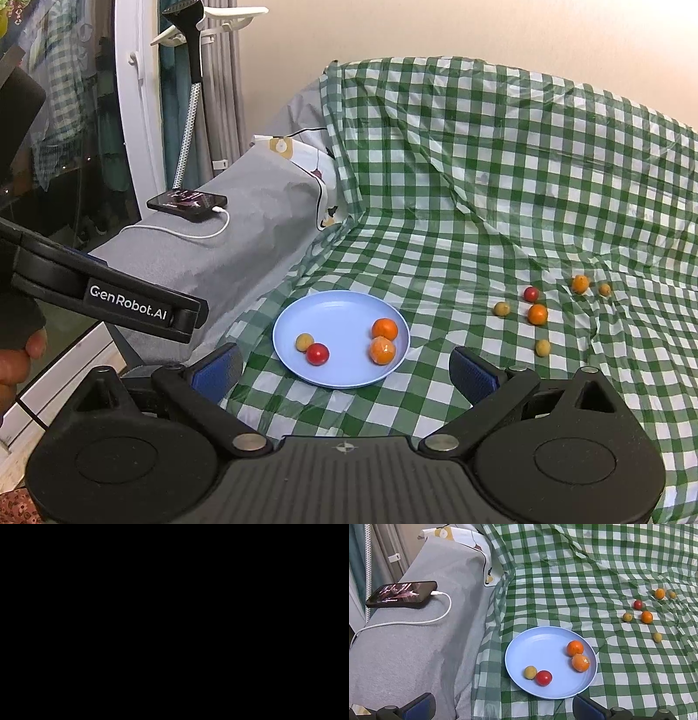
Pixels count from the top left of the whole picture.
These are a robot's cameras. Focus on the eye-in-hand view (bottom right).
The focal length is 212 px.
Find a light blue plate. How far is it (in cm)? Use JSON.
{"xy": [540, 639], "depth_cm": 49.4}
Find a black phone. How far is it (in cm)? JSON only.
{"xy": [401, 594], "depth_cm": 38.0}
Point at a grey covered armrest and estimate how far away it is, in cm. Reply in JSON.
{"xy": [420, 653], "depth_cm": 31.9}
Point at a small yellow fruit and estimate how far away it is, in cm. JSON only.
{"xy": [529, 672], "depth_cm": 41.8}
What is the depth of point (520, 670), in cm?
43.8
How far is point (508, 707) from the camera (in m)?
0.388
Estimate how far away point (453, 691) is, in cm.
39.3
